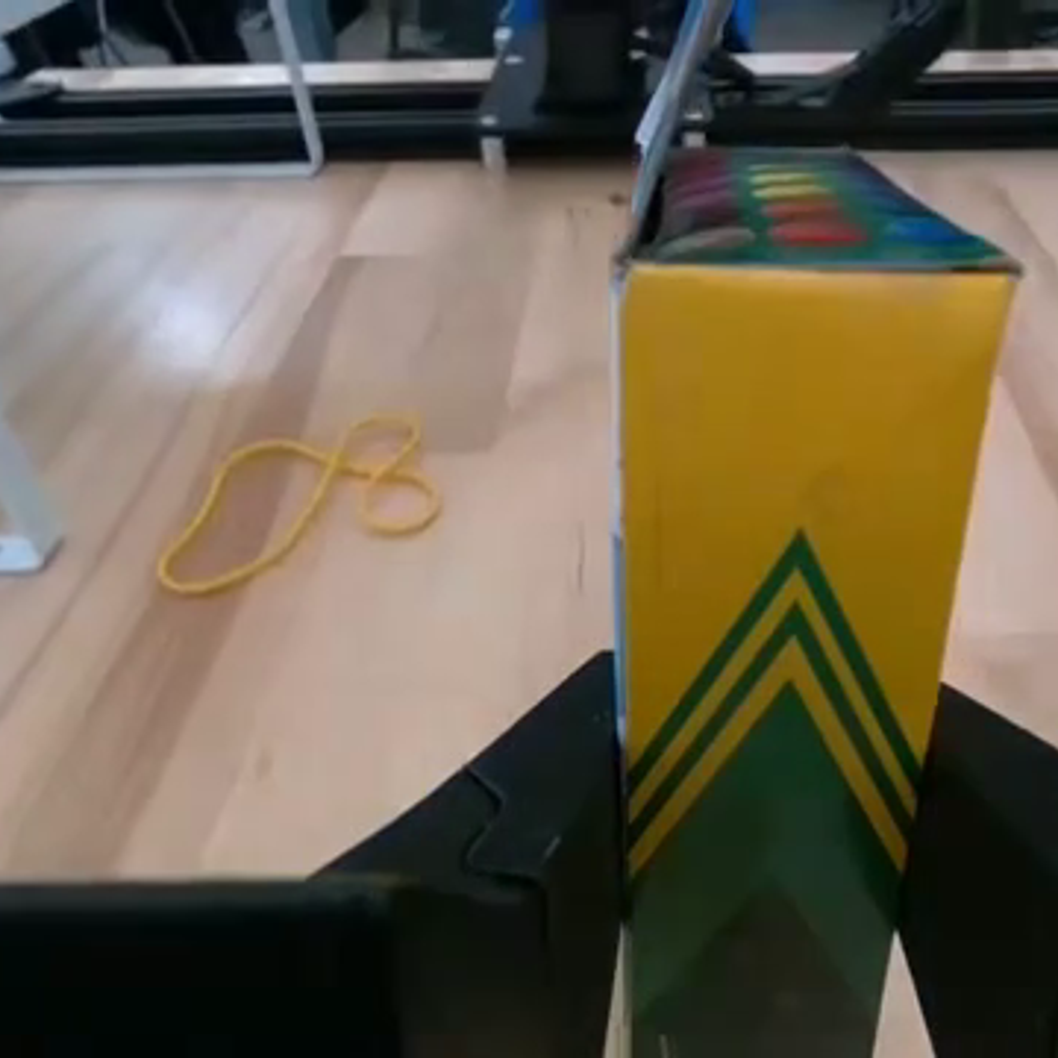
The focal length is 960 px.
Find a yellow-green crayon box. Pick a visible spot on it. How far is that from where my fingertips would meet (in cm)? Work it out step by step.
Where the fingertips would meet: pixel (751, 703), depth ≈ 11.0 cm
Yellow-green crayon box: pixel (815, 298), depth ≈ 6.2 cm
Forward = object depth − fingertip depth = 6.2 − 11.0 = -4.8 cm
Right of the fingertips ≈ 0.0 cm
Down from the fingertips ≈ -3.5 cm
Total distance = √(forward² + right² + down²) = √((-4.8)² + 0.0² + (-3.5)²) = 5.9 cm
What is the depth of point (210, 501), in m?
0.304
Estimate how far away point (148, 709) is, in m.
0.244
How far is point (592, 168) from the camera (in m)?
0.508
